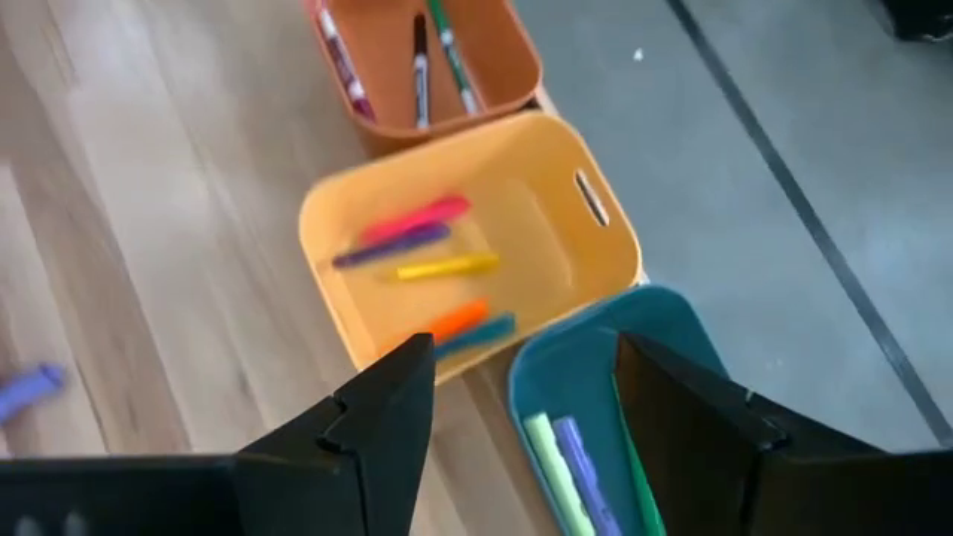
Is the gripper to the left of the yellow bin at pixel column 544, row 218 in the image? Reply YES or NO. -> YES
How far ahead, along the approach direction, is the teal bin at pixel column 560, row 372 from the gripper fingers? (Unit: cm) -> ~22.6 cm
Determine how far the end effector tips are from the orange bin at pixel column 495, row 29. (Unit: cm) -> ~34.9 cm
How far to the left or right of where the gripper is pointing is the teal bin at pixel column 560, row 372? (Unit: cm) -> 4.8 cm right
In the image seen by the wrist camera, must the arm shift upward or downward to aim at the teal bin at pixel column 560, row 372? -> Down
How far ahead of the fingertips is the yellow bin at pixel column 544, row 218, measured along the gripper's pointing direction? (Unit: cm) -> ~29.8 cm
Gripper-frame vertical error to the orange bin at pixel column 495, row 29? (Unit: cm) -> 9.9 cm up
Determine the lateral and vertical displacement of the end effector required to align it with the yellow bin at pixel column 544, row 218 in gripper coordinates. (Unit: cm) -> 3.9 cm right and 4.8 cm down
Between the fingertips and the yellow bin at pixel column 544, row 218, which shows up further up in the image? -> The yellow bin at pixel column 544, row 218
